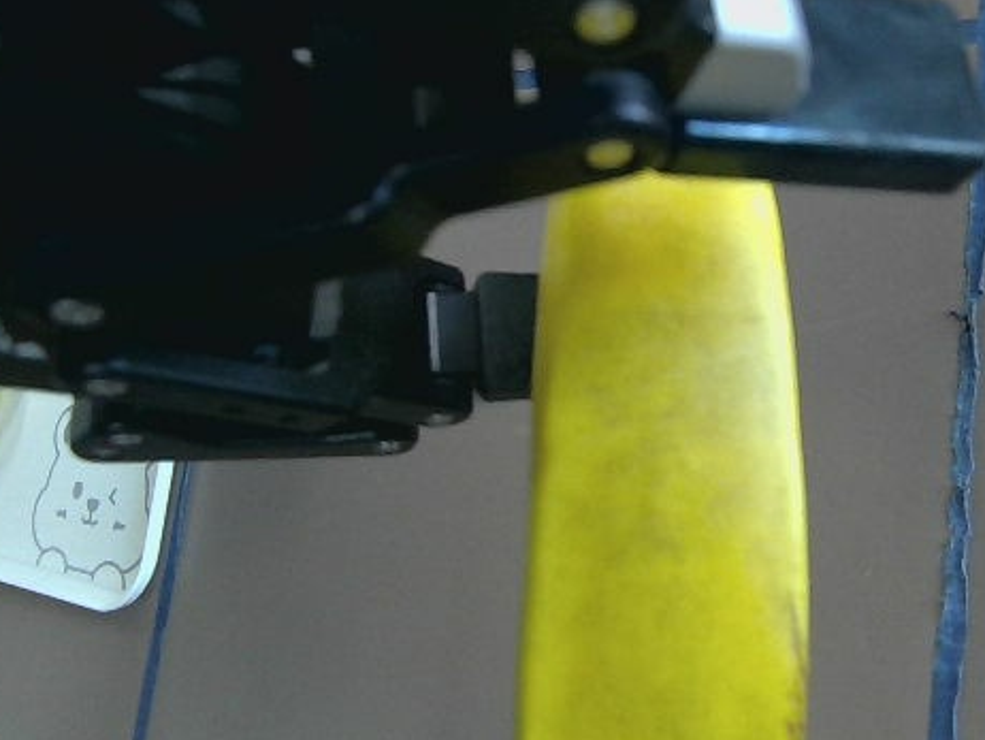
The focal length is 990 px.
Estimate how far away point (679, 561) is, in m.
0.121
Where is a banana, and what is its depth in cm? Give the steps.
Position in the image: (666, 517)
Endpoints: (534, 491), (807, 501)
Span in pixels = √((807 - 534)² + (501 - 491)²) = 273 px
Actual span ≈ 3.5 cm
Depth = focal length · actual span / span in pixels = 990 · 3.5 / 273 = 12.7 cm
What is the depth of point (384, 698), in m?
0.451
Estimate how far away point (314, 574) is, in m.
0.487
